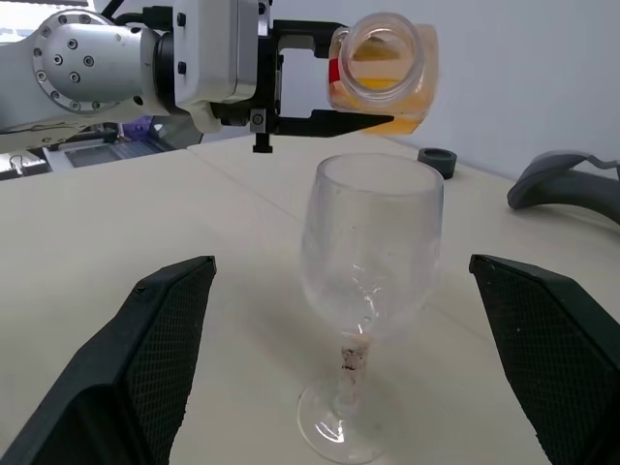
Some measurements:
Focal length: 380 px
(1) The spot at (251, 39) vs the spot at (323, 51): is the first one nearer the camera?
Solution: Yep.
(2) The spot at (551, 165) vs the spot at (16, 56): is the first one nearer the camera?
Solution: Nope.
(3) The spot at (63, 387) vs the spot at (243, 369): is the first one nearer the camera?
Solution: Yep.
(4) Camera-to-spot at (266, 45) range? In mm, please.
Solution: 201
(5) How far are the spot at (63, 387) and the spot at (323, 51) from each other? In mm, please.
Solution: 209
